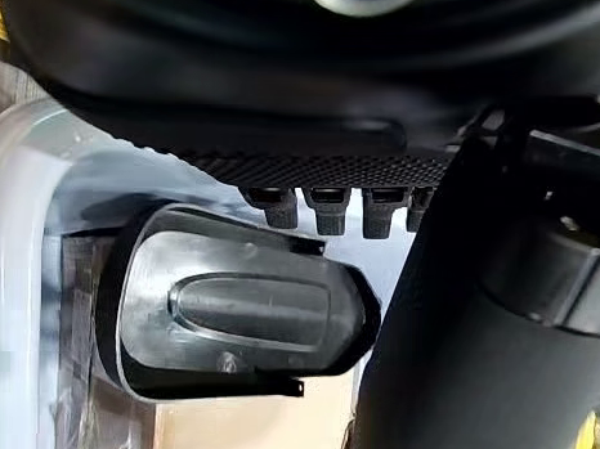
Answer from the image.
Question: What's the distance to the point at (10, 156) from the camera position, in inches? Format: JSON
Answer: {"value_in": 7}

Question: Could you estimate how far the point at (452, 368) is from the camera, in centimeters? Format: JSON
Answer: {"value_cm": 7}

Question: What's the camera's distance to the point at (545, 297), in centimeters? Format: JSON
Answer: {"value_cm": 6}

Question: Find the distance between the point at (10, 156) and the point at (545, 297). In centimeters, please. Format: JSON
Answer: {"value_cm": 20}

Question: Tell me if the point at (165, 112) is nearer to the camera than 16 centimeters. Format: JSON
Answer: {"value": true}

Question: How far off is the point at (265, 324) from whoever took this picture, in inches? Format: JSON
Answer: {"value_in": 14}

